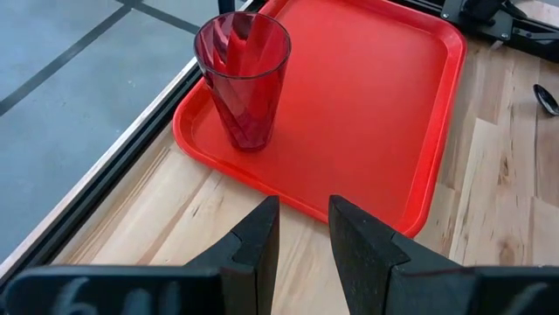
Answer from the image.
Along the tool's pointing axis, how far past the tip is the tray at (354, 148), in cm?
28.9 centimetres along the approach axis.
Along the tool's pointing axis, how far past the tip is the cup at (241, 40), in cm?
22.9 centimetres along the approach axis.
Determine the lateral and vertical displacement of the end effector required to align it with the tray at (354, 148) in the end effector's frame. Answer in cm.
Move 9.2 centimetres to the right and 6.6 centimetres down.
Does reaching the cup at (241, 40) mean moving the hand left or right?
Left, judging by the image.
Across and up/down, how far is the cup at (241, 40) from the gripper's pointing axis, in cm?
The in-plane displacement from the gripper axis to the cup at (241, 40) amounts to 5.4 centimetres to the left and 7.2 centimetres up.
